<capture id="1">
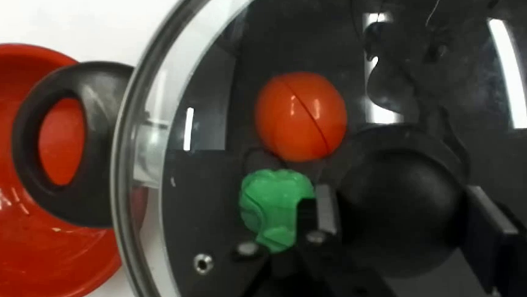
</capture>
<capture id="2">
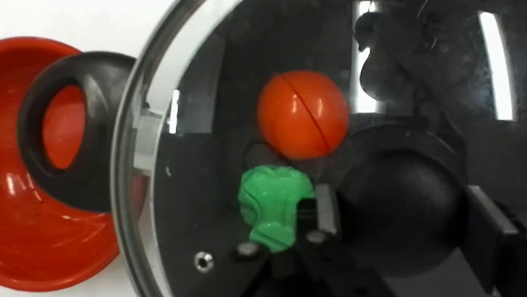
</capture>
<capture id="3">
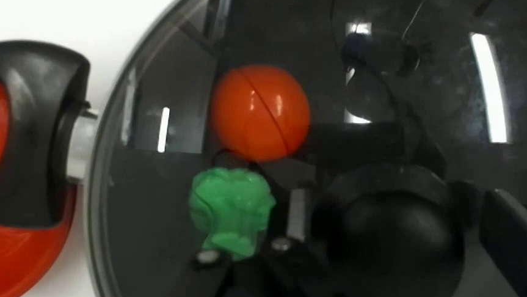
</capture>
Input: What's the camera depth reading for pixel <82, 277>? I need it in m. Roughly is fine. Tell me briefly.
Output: It's 0.31 m away.
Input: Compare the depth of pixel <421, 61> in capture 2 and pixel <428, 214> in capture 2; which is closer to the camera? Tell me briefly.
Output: Pixel <428, 214> in capture 2, it seems.
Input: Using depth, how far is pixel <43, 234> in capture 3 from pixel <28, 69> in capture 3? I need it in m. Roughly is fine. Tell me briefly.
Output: Estimated: 0.11 m.
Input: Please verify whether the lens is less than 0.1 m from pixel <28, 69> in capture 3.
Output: No
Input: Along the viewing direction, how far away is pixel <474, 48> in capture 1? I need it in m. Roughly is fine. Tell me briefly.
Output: Estimated at 0.20 m.
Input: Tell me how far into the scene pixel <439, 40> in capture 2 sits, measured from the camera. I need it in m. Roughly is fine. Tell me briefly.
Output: Depth: 0.20 m.
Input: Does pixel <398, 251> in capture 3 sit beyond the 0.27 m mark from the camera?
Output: No
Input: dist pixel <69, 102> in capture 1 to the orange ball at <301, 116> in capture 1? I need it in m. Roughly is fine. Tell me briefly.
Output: ~0.19 m
